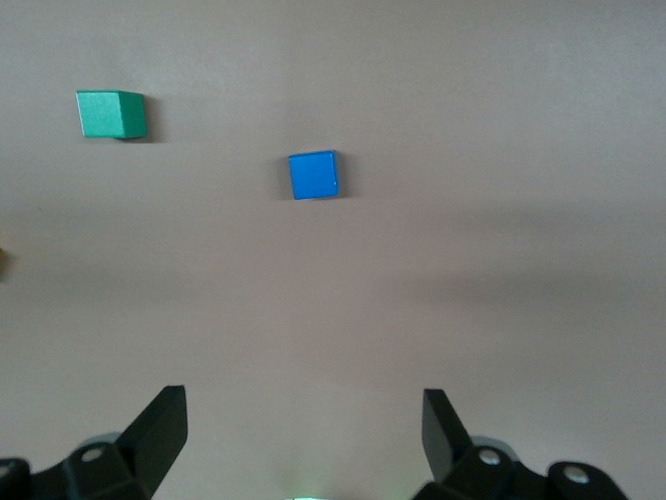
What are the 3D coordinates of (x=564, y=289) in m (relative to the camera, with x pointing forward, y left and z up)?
(0.527, -0.302, -0.049)

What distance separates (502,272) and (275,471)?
18.36 inches

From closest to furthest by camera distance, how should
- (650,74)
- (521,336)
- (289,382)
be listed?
(650,74) → (521,336) → (289,382)

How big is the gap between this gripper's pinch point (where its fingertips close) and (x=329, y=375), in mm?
436

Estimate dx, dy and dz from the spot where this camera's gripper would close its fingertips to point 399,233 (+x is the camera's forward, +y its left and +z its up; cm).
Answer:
(35.3, -9.2, 8.3)

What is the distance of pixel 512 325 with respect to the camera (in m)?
0.55

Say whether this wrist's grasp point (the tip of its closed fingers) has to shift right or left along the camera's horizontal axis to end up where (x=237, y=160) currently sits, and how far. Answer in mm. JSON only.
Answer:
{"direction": "left", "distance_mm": 111}

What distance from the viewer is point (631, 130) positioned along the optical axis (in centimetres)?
46.6

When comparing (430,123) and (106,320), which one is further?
(106,320)

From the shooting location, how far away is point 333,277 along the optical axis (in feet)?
1.77

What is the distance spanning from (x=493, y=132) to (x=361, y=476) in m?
0.54

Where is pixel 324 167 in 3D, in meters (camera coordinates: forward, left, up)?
(0.454, 0.013, 0.095)

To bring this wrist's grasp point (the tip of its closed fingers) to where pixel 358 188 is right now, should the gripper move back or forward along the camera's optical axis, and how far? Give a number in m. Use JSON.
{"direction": "forward", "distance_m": 0.338}

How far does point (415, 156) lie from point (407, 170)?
19 mm

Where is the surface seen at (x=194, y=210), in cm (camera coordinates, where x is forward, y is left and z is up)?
(52.1, 18.3, 5.3)

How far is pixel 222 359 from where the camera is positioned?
1.916 feet

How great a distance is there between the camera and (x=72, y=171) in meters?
0.51

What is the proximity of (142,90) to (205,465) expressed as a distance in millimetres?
563

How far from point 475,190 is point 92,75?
483mm

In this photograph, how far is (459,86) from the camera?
462mm

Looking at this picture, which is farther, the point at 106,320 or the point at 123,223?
the point at 106,320

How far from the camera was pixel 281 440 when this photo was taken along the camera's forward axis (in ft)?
2.04

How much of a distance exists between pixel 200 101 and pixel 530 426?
63.9 centimetres

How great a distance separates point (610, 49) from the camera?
443mm

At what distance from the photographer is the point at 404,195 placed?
50.2 centimetres

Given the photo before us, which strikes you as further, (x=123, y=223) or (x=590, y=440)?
(x=590, y=440)

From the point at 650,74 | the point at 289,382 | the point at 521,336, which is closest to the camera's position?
the point at 650,74
